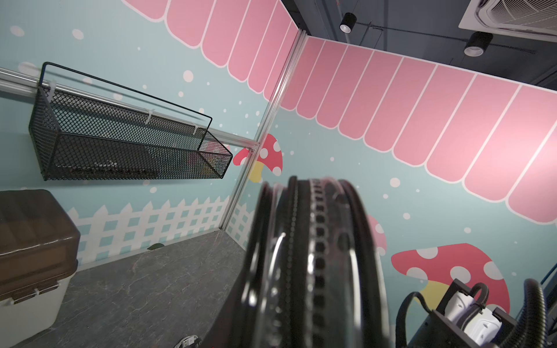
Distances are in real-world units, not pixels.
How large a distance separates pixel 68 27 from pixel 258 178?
28.14 inches

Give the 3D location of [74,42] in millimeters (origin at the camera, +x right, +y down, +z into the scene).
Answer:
(-399, -228, 375)

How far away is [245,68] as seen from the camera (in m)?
0.724

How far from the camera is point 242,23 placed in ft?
2.098

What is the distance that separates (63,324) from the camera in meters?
0.411

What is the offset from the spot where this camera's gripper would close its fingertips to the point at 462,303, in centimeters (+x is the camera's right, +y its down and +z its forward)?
(31.7, 17.0, 24.4)

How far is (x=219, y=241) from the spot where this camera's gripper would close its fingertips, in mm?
871

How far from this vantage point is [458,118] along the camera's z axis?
59.6 cm

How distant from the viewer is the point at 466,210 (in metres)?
0.577

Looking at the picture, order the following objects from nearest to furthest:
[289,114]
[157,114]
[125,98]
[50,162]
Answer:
1. [50,162]
2. [125,98]
3. [157,114]
4. [289,114]

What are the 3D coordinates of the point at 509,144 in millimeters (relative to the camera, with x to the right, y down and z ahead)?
(638, -64, 541)

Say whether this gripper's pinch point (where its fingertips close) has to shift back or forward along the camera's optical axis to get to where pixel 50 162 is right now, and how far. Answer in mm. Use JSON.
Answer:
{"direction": "forward", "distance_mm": 187}

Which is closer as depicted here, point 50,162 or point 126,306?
point 50,162

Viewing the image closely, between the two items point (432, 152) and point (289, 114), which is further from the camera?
point (289, 114)

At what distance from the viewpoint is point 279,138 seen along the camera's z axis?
0.903 metres

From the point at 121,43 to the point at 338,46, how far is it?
28.28 inches

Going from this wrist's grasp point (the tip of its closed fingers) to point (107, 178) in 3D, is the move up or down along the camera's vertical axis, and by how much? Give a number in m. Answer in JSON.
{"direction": "up", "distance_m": 0.034}

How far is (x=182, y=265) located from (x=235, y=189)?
388mm

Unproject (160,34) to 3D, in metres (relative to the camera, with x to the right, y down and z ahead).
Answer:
(-0.296, -0.311, 0.478)

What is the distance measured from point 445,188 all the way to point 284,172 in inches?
22.29

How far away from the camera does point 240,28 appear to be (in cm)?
64.3

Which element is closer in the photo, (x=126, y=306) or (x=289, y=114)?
(x=126, y=306)

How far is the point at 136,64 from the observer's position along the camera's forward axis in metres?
0.463

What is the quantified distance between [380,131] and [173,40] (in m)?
0.691

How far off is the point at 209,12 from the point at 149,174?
45.0 cm

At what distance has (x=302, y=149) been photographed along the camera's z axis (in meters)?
0.844

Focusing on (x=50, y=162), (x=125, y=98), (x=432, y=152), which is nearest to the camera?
(x=50, y=162)
